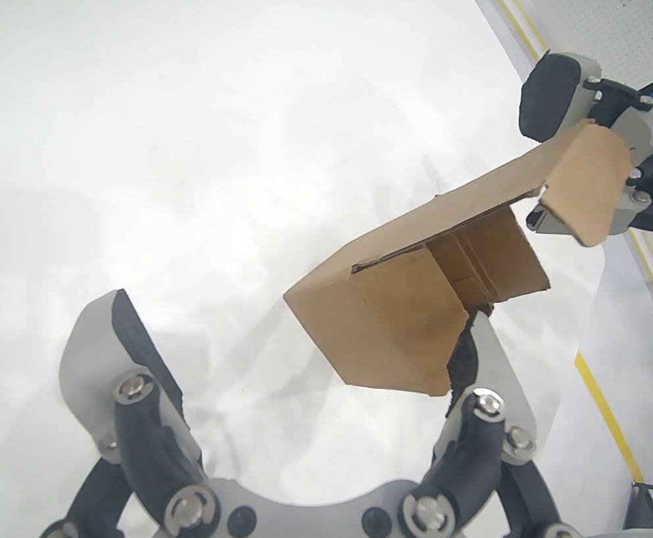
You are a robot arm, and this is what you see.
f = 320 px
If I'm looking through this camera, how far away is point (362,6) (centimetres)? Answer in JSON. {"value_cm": 34.2}
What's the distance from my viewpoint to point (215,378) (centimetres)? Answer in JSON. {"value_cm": 17.4}
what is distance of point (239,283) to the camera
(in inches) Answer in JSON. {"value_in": 7.7}
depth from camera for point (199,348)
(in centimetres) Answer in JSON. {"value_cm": 17.4}
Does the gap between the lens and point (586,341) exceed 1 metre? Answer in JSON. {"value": true}
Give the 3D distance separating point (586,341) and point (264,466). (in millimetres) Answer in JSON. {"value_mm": 2120}
